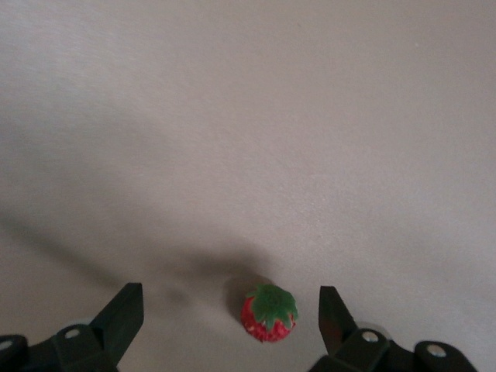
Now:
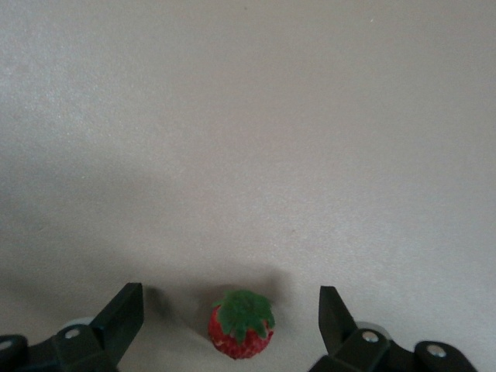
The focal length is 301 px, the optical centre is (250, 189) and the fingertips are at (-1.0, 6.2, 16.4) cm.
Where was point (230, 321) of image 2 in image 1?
[262, 312]
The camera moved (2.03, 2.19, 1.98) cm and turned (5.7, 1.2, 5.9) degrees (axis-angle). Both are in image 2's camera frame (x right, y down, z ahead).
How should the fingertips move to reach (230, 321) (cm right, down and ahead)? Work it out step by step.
In image 1: (262, 312)
Lens distortion: small
Corrected for the turn = (262, 312) rotated by (-5.7, -1.2, -5.9) degrees = (271, 347)
Shift in x = 271 - 230 = 41 px
Pixels from centre = 271 - 250 = 21 px
Depth = (focal length × move right - pixels from centre × move ahead) / shift = (301 × 2.03 - 21 × 1.98) / 41 = (611.03 - 41.58) / 41 = 569.45 / 41 = 13.9 cm
Right of the camera = (x - centre x) × depth / focal length = (230 - 250) × 13.9 / 301 = -0.9 cm
Down from the camera = (y - centre y) × depth / focal length = (321 - 189) × 13.9 / 301 = 6.1 cm
Offset = (right, down, depth) - fingertips = (-0.9, 6.1, 13.9) - (-1.0, 6.2, 16.4) = (0.1, -0.1, -2.5) cm
Between the fingers? maybe
